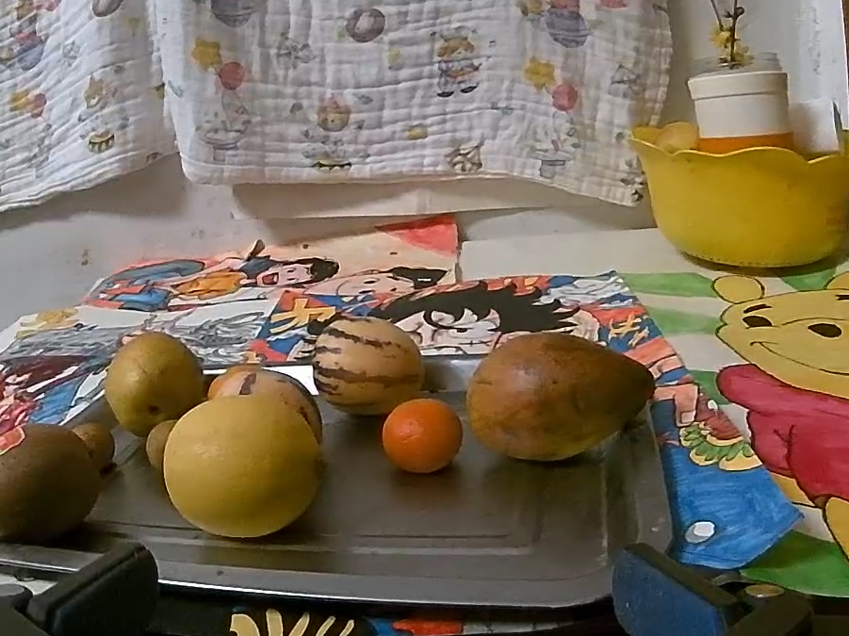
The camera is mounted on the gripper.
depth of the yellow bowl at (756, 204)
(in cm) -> 44.4 cm
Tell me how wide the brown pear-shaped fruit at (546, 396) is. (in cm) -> 5.0 cm
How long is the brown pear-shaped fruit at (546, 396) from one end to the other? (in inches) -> 2.9 in
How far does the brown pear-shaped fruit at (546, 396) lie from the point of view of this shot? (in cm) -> 26.6 cm
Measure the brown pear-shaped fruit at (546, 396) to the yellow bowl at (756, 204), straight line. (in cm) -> 30.0 cm
